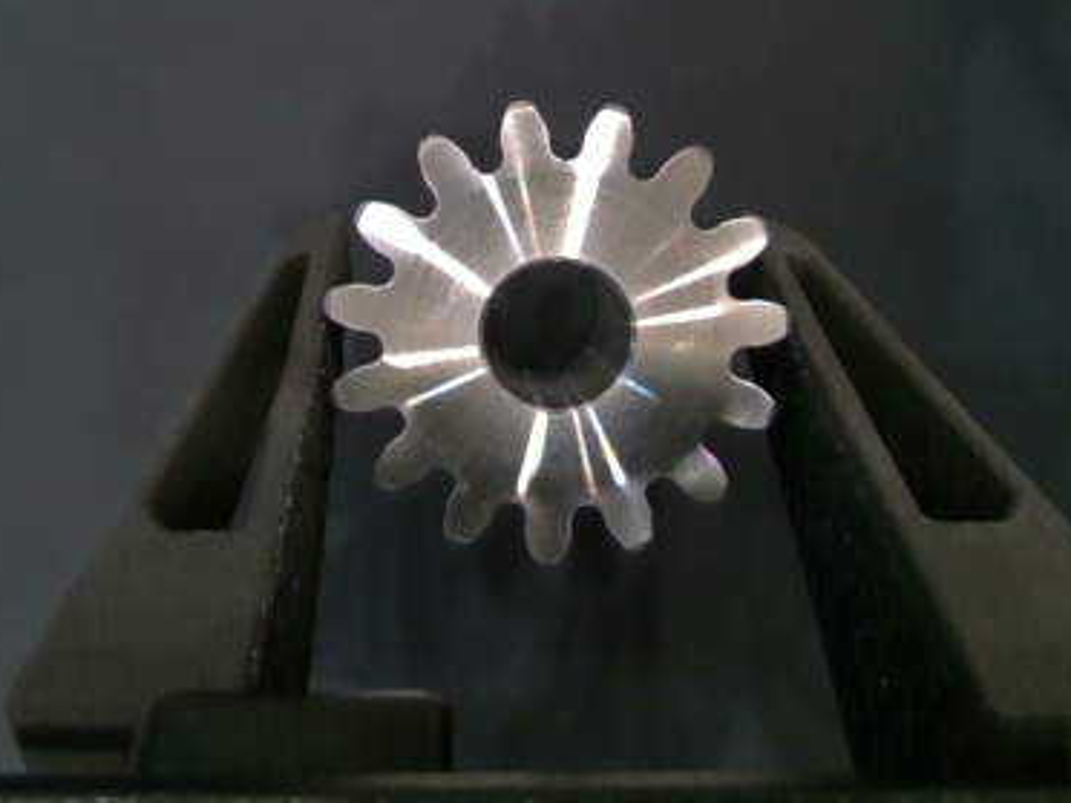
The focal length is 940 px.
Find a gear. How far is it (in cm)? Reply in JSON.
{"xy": [539, 384], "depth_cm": 10.1}
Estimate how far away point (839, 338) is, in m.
0.098
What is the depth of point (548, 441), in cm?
9.6
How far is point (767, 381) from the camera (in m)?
0.106
